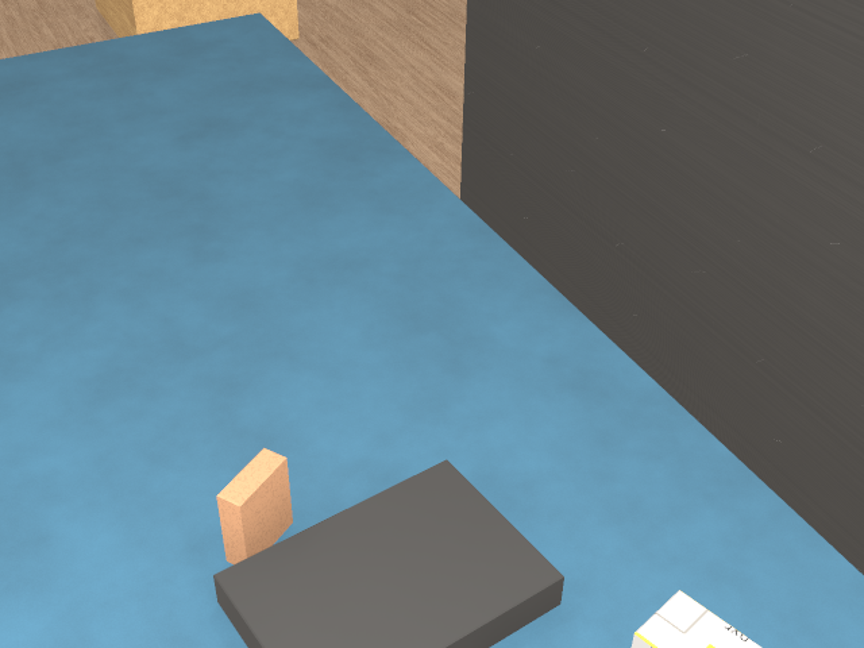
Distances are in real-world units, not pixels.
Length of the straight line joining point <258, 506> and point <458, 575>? Approx. 110mm.
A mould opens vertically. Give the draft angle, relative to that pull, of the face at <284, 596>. Approx. 90°.
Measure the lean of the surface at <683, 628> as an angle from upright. Approx. 90°.
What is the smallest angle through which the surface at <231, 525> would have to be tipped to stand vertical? Approx. 0°.
